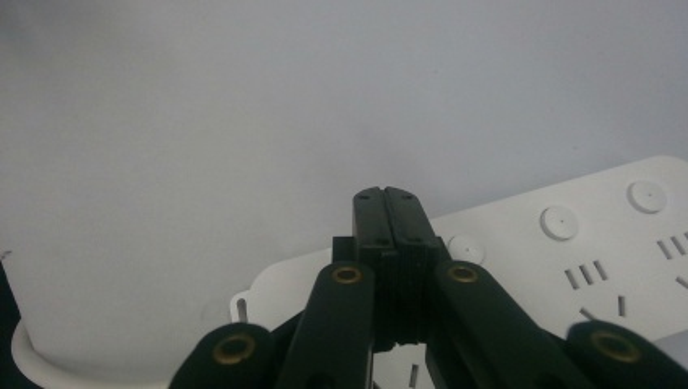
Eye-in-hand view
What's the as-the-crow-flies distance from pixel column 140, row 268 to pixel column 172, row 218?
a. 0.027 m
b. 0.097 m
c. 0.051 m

a

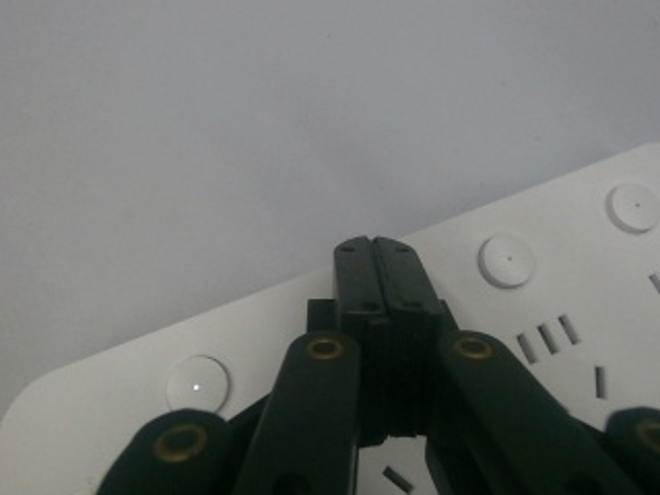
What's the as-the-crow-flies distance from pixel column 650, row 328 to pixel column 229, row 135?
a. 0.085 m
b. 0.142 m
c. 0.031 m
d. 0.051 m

b

